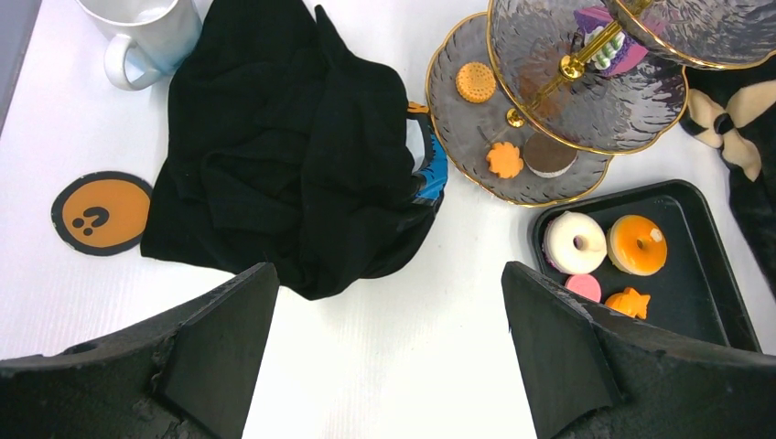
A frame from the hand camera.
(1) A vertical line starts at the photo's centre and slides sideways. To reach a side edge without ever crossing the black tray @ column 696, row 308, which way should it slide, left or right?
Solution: left
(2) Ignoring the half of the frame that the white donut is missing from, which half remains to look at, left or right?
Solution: right
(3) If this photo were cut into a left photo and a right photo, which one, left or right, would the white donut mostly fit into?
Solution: right
